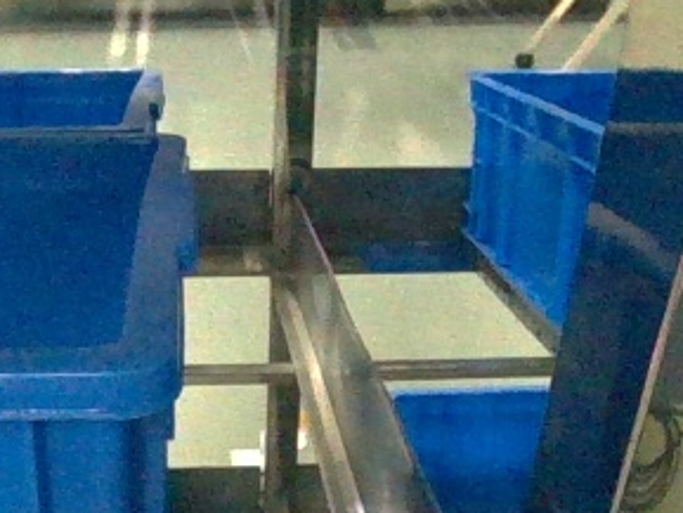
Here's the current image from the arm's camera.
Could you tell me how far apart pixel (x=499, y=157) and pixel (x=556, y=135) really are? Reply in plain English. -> About 13.5 cm apart.
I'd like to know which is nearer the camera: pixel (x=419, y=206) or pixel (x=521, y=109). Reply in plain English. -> Pretty sure it's pixel (x=521, y=109).
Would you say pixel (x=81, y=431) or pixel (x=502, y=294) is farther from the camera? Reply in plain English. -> The more distant is pixel (x=502, y=294).
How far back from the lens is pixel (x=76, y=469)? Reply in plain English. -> Its depth is about 27.3 cm.
